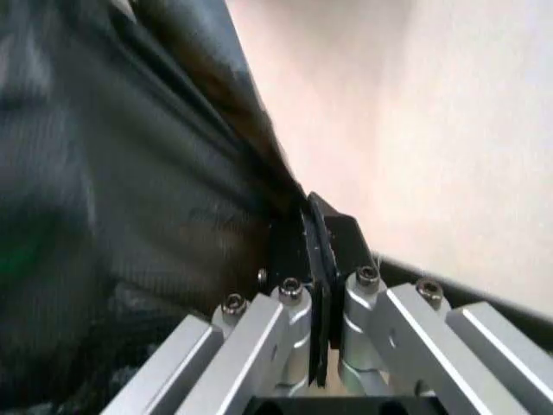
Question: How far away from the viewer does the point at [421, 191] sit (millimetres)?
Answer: 445 mm.

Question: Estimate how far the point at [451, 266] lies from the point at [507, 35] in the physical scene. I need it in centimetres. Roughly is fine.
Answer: 28 cm.

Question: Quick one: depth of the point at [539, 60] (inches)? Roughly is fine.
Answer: 13 in.

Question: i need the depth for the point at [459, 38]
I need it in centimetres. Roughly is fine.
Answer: 35 cm.

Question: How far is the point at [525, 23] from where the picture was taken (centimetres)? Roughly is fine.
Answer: 32 cm.

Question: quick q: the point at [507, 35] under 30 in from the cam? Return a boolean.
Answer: True

